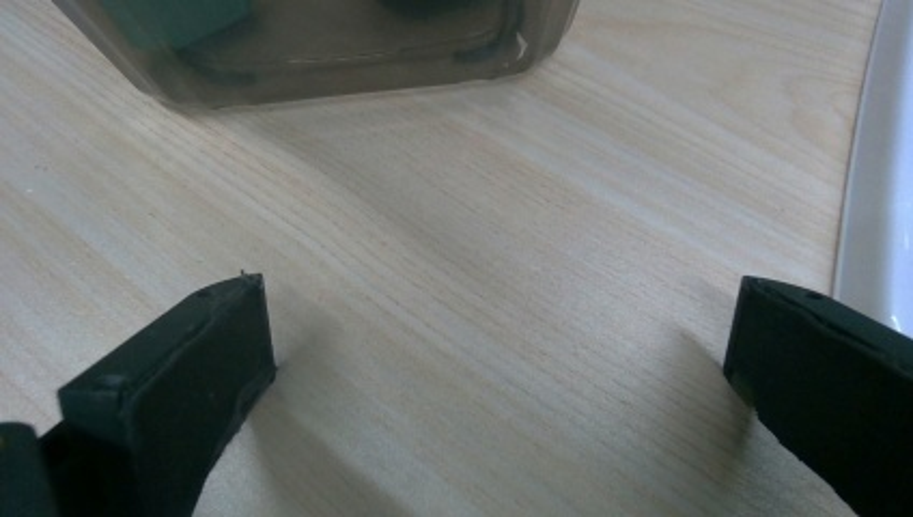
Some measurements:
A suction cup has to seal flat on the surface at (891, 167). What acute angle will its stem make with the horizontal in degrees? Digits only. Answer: 59
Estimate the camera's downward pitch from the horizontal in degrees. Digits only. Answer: 64
